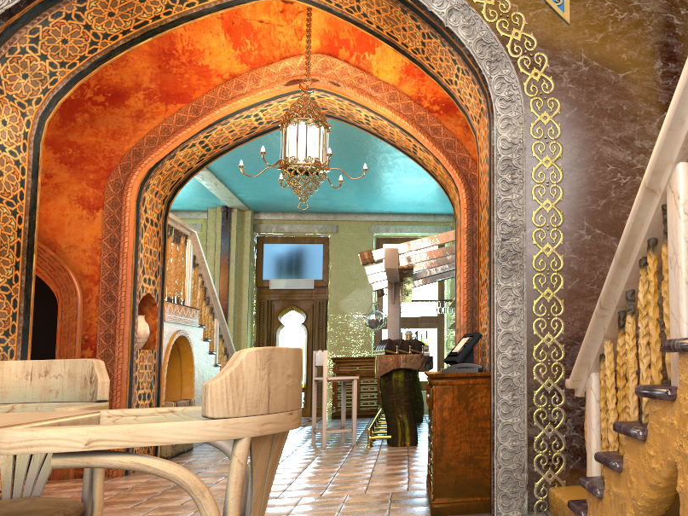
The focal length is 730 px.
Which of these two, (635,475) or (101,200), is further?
(101,200)

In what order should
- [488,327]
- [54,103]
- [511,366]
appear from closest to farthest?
[511,366] < [488,327] < [54,103]

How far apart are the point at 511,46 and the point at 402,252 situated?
15.1ft

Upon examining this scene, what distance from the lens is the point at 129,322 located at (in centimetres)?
882

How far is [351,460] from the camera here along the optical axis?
8.68 meters

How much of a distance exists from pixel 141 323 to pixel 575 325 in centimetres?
562

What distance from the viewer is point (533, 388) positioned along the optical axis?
523 centimetres

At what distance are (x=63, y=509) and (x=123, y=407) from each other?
607 centimetres

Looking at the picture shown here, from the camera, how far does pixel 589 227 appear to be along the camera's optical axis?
211 inches

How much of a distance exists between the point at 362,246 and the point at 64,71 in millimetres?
10265

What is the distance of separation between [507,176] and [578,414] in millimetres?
1873

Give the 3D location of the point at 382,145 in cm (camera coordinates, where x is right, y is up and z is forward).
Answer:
(55, 172, 1148)

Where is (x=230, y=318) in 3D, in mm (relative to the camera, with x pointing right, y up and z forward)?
(-2197, -1252, 16052)

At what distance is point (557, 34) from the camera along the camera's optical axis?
5.60m

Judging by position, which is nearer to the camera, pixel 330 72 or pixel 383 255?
pixel 330 72

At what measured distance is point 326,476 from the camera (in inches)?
299

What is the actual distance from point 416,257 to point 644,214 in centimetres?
813

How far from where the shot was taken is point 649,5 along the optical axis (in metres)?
5.58

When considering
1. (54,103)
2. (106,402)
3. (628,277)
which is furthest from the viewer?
(54,103)

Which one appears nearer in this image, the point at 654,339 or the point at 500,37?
the point at 654,339

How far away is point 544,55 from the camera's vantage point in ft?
18.3

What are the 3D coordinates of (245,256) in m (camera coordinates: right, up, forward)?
(-1.96, 0.02, 16.45)

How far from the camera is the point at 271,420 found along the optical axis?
1.89 m
